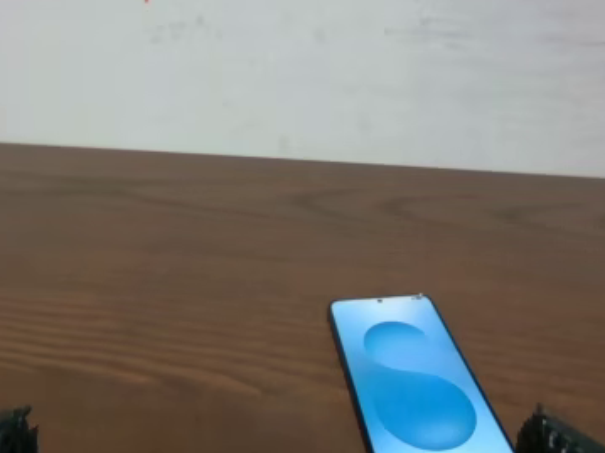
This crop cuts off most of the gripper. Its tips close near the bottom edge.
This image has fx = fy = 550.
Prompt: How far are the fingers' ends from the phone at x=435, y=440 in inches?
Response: 8.7

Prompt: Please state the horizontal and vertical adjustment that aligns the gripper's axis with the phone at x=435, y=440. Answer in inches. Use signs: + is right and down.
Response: 3.3, 5.8

